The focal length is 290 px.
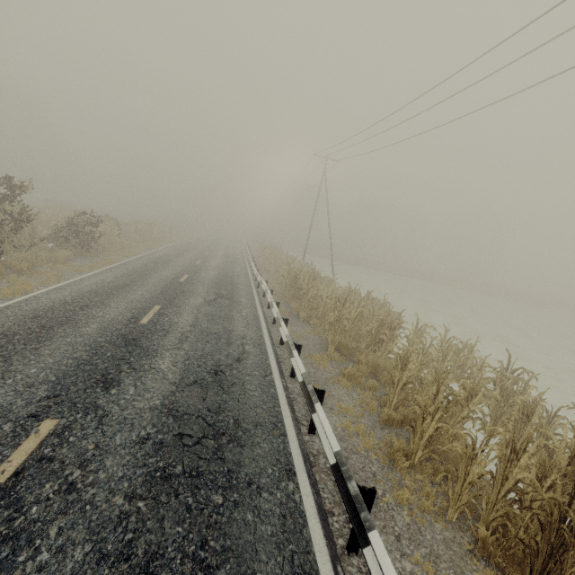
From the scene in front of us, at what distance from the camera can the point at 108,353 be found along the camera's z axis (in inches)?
244

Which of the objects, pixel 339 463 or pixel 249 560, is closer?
pixel 249 560

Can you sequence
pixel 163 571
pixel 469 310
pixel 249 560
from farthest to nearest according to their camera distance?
pixel 469 310 → pixel 249 560 → pixel 163 571

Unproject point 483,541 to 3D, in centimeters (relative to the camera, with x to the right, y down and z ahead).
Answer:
(256, 331, 375)

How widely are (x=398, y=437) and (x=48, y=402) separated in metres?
6.25

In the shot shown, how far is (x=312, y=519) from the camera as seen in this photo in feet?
11.8

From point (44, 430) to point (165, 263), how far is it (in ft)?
47.3

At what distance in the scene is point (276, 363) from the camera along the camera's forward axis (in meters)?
7.65

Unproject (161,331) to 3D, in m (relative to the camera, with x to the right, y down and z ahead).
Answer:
(-3.45, 1.19, 7.85)

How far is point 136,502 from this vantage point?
327 cm

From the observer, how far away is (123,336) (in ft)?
23.3

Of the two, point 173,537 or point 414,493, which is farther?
point 414,493

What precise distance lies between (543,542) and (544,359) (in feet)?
61.4

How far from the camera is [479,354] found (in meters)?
15.1

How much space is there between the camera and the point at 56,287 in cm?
993

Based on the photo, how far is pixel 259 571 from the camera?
115 inches

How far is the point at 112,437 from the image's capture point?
161 inches

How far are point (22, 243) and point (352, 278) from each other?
31950mm

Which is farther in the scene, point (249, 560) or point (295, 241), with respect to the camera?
point (295, 241)

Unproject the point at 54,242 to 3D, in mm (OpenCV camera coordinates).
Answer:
(-13203, -2569, 16281)

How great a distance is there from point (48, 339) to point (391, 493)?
7396 mm

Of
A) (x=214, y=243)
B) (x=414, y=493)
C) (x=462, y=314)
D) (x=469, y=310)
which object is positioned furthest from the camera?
(x=214, y=243)
